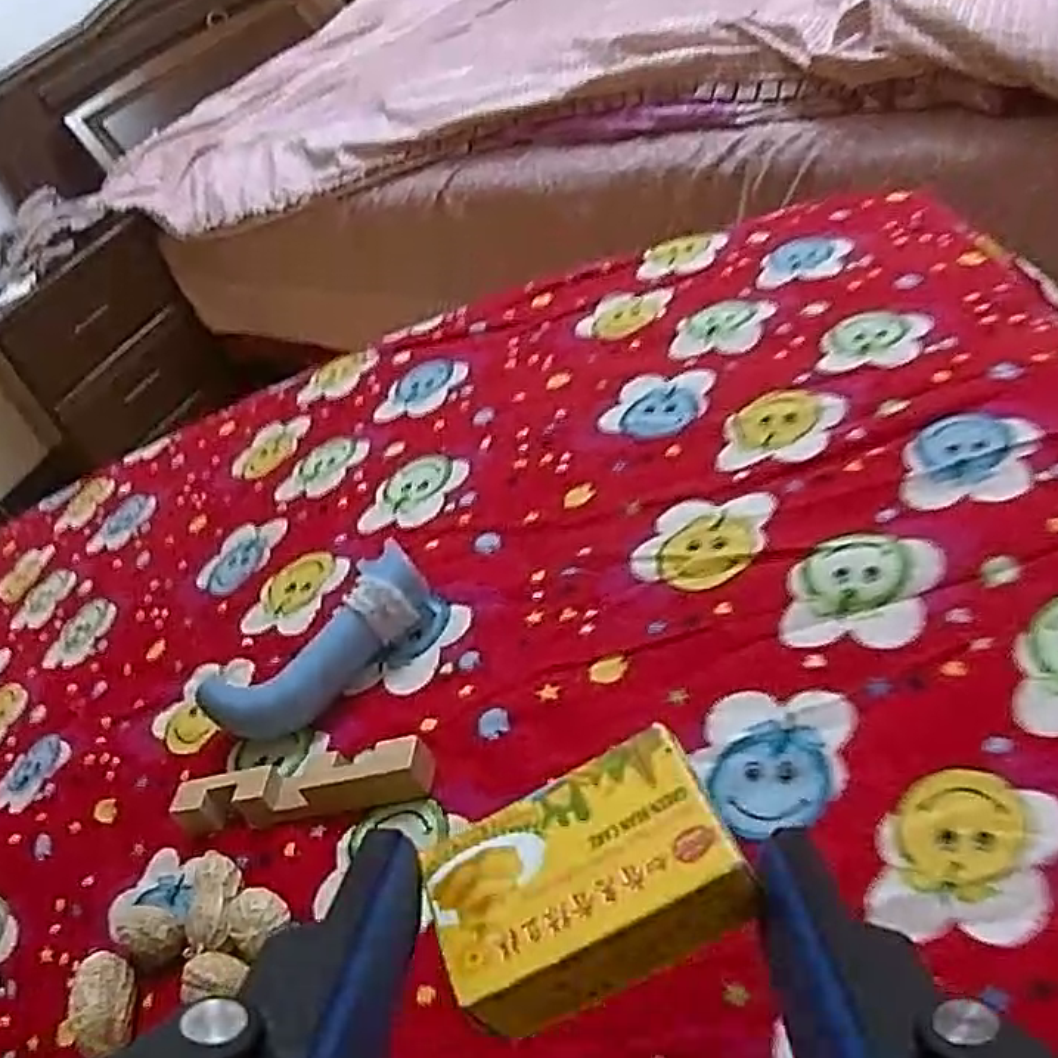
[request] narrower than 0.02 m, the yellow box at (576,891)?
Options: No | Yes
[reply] No
